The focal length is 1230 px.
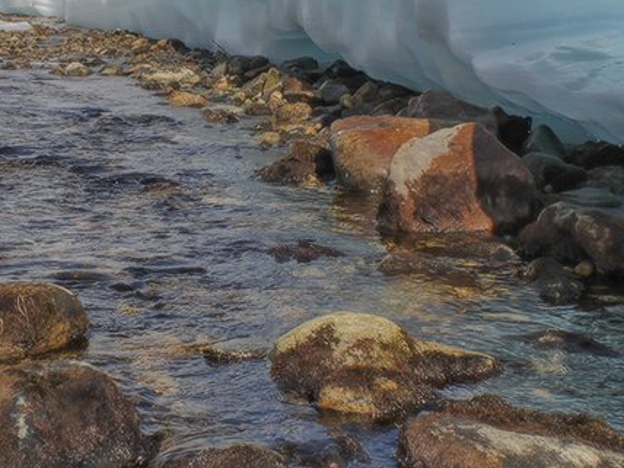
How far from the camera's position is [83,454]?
3907 millimetres

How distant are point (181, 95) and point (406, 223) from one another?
7353 mm

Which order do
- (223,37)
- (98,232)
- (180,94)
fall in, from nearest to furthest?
(98,232) < (180,94) < (223,37)

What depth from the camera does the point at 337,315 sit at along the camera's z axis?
490 centimetres

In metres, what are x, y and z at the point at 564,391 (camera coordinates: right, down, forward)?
(0.94, 0.59, 4.82)

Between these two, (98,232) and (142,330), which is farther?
(98,232)

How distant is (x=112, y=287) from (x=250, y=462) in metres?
2.37

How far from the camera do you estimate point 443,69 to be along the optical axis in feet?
34.7

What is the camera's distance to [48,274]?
633 cm

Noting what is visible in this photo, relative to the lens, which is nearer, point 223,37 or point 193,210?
point 193,210

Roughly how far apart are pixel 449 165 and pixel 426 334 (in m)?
2.32

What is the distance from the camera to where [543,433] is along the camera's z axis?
4012 mm

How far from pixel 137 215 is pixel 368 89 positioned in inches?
205

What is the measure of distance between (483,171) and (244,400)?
3.39 metres

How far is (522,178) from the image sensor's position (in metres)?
7.52

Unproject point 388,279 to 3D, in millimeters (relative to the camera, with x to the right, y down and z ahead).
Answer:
(383, 229, 6399)

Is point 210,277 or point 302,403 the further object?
point 210,277

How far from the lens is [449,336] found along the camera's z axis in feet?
17.8

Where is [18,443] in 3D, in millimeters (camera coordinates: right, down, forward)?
(-930, 665, 3833)

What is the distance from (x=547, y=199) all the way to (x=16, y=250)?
345cm

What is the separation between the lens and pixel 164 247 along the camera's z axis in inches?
277

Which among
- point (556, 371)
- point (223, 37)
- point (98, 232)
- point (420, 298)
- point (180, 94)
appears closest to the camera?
point (556, 371)

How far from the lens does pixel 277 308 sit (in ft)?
19.2
